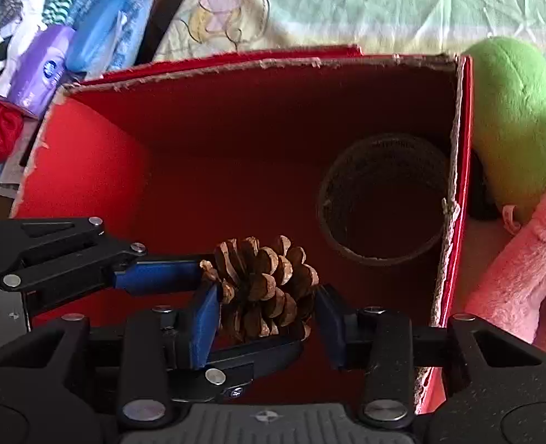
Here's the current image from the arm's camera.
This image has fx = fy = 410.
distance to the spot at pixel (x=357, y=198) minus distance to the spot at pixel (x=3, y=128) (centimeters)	-26.6
